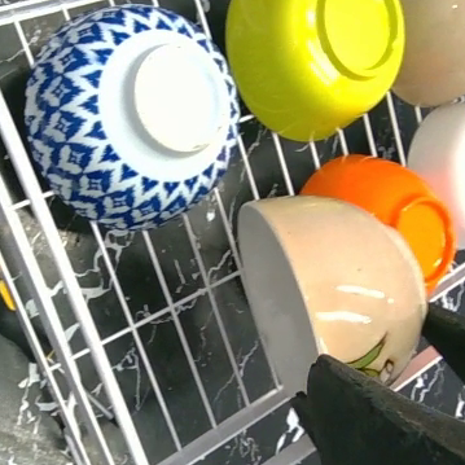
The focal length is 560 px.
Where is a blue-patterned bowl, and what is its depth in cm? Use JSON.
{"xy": [132, 112], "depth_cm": 24.6}
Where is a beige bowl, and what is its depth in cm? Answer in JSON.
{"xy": [334, 280], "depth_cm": 23.1}
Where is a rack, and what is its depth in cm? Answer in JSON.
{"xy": [128, 426], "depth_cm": 21.2}
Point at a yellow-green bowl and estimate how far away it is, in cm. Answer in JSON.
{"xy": [315, 34], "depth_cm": 29.5}
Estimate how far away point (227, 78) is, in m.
0.279
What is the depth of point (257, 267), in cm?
27.5
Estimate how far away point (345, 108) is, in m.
0.316
